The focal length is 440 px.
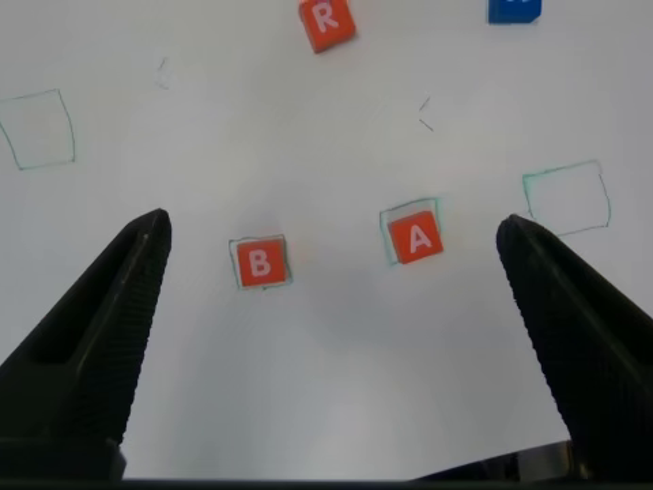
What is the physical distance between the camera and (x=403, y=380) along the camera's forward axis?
333mm

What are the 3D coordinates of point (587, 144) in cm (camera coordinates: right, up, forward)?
(18.8, 7.2, 32.8)

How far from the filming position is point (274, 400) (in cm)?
32.6

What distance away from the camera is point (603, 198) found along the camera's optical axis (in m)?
0.333

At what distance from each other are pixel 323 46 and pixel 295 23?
27mm

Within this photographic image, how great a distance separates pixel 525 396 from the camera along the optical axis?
1.126 ft

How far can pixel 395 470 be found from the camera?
1.112 ft

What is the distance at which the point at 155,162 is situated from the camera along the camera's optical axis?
0.988 feet

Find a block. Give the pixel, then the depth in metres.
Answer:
(416, 238), 0.308 metres

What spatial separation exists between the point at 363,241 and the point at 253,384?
133mm

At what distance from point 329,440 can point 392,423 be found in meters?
0.049

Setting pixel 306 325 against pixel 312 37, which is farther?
pixel 306 325

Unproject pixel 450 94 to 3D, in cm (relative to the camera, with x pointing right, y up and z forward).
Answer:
(8.7, 10.6, 31.5)

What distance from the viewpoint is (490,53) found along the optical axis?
0.315m

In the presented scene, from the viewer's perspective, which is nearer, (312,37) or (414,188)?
(312,37)

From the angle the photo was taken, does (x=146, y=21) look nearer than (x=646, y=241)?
Yes

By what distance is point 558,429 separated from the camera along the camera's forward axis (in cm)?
34.9

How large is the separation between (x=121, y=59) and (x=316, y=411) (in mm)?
288
